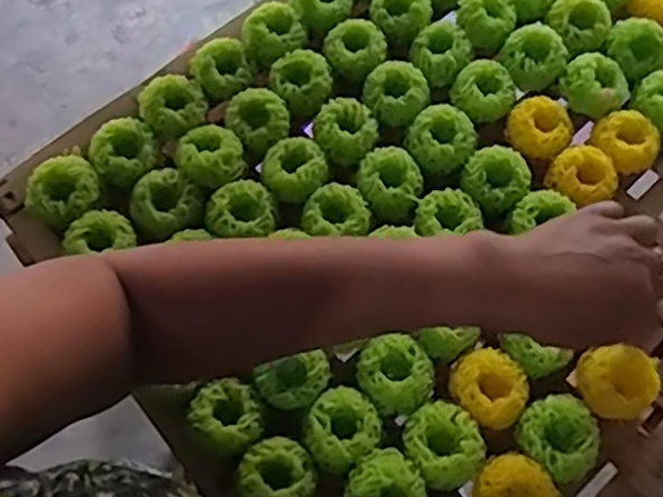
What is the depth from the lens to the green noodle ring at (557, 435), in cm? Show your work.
Edges: (529, 404), (593, 466)
True size across the view ≈ 5.7 cm
Size in the image = √((593 - 529)² + (466 - 404)²) = 89 px
Focal length ≈ 730 px
Depth = focal length × true size / size in the image = 730 × 5.7 / 89 = 46.8 cm
